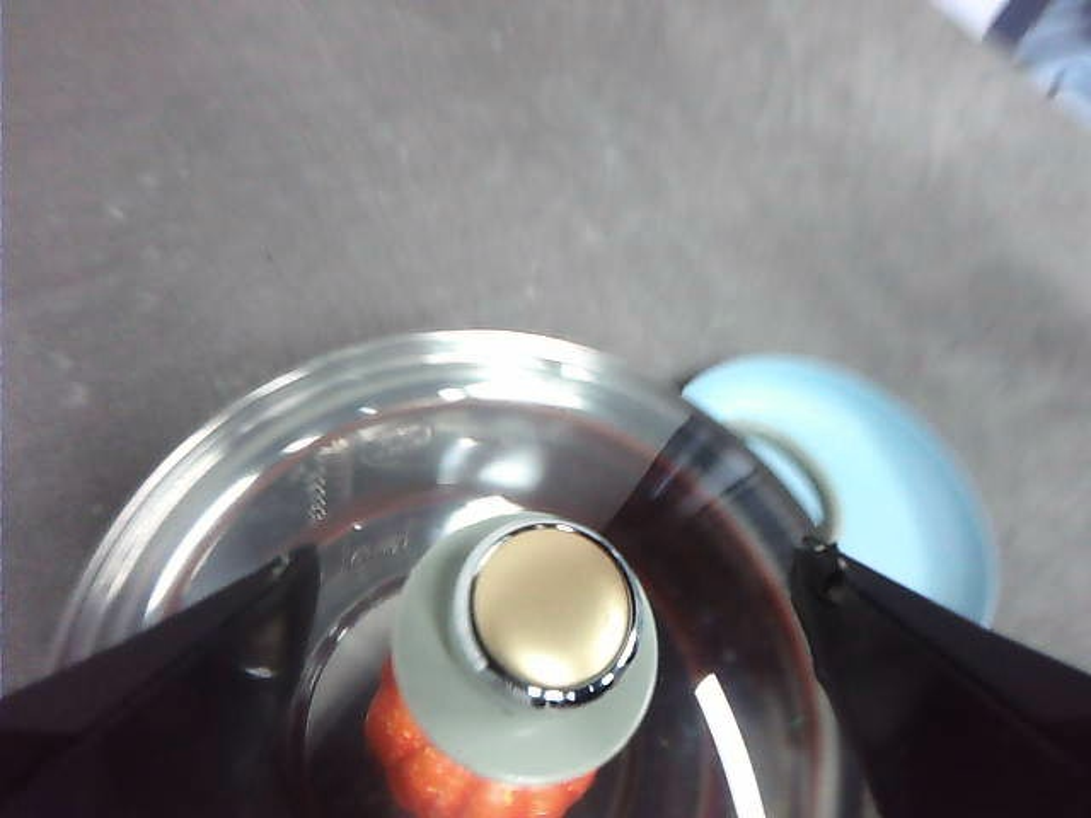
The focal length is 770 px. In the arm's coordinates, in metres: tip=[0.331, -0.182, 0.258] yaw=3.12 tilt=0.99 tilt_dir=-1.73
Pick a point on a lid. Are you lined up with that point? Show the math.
Lid: at (554, 629)
Spot straight below the gripper: (514, 655)
Error right in the picture ≈ 0.009 m
Error up in the picture ≈ 0.006 m
Picture right, in the arm's axes = (cos(yaw), sin(yaw)) = (cos(3.12), sin(3.12)) = (-1.000, 0.022)
Picture up, in the arm's axes = (-sin(yaw), cos(yaw)) = (-0.022, -1.000)
Move = error right · picture right + error up · picture up = 0.009 · (-1.000, 0.022) + 0.006 · (-0.022, -1.000) = (-0.009, -0.006) m
Goal = tip + move = (0.331, -0.182) + (-0.009, -0.006) = (0.322, -0.188) m
Distance to move = √((-0.009)² + (-0.006)²) = 0.011 m
Lined up (within 0.02 m)? 0.011 < 0.02, so yes
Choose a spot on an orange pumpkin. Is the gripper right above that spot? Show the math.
Orange pumpkin: at (406, 767)
Spot straight below the gripper: (514, 655)
Error right in the picture ≈ -0.020 m
Error up in the picture ≈ -0.014 m
Picture right, in the arm's axes = (cos(yaw), sin(yaw)) = (cos(3.12), sin(3.12)) = (-1.000, 0.022)
Picture up, in the arm's axes = (-sin(yaw), cos(yaw)) = (-0.022, -1.000)
Move = error right · picture right + error up · picture up = -0.020 · (-1.000, 0.022) + (-0.014) · (-0.022, -1.000) = (0.020, 0.014) m
Goal = tip + move = (0.331, -0.182) + (0.020, 0.014) = (0.351, -0.168) m
Distance to move = √(0.020² + 0.014²) = 0.024 m
Lined up (within 0.02 m)? 0.024 ≥ 0.02, so no
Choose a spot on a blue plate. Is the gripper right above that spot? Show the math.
Blue plate: at (873, 476)
Spot straight below the gripper: (514, 655)
Error right in the picture ≈ 0.240 m
Error up in the picture ≈ 0.182 m
Picture right, in the arm's axes = (cos(yaw), sin(yaw)) = (cos(3.12), sin(3.12)) = (-1.000, 0.022)
Picture up, in the arm's axes = (-sin(yaw), cos(yaw)) = (-0.022, -1.000)
Move = error right · picture right + error up · picture up = 0.240 · (-1.000, 0.022) + 0.182 · (-0.022, -1.000) = (-0.244, -0.177) m
Goal = tip + move = (0.331, -0.182) + (-0.244, -0.177) = (0.087, -0.359) m
Distance to move = √((-0.244)² + (-0.177)²) = 0.301 m
Lined up (within 0.02 m)? 0.301 ≥ 0.02, so no
